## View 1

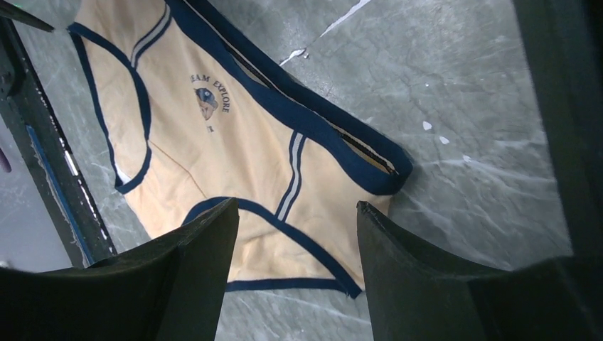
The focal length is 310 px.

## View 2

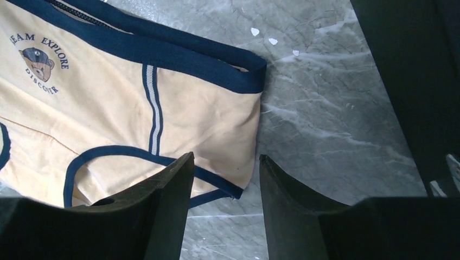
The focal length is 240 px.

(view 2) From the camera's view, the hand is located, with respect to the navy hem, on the right.
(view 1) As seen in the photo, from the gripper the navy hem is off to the left.
